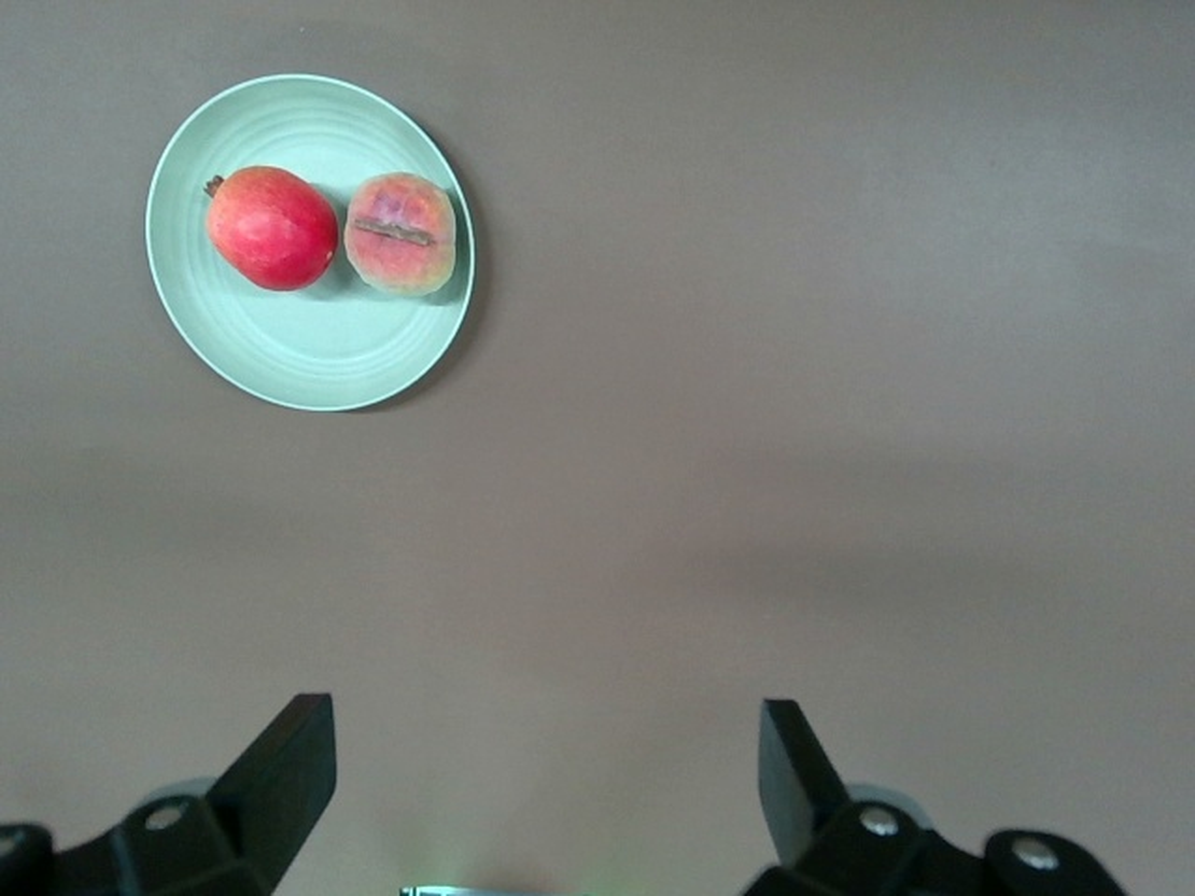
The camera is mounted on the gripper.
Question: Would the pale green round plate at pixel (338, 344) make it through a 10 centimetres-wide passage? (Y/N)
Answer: N

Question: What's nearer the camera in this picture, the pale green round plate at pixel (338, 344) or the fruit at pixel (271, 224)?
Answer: That would be the fruit.

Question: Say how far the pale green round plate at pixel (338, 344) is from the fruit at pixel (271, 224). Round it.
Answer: Around 11 centimetres, point to point.

